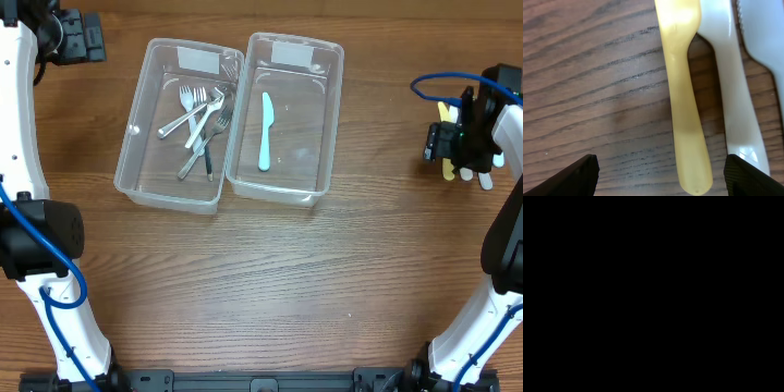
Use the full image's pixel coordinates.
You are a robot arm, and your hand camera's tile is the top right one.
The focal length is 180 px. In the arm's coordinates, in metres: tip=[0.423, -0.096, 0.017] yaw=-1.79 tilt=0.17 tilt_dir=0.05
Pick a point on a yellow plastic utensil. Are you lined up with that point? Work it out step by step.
Yellow plastic utensil: pixel (685, 109)
Spot straight below the gripper: (660, 140)
Error right in the picture ≈ 0.015 m
Error up in the picture ≈ 0.024 m
Picture right, in the arm's axes = (cos(yaw), sin(yaw)) = (cos(-1.79), sin(-1.79)) = (-0.217, -0.976)
Picture up, in the arm's axes = (-sin(yaw), cos(yaw)) = (0.976, -0.217)
Move = error right × picture right + error up × picture up = 0.015 × (-0.217, -0.976) + 0.024 × (0.976, -0.217) = (0.020, -0.020) m
Target = tip + move = (0.423, -0.096) + (0.020, -0.020) = (0.443, -0.116) m
Length of the move = √(0.020² + (-0.020)²) = 0.028 m
Lined up (within 0.02 m)? 0.028 ≥ 0.02, so no
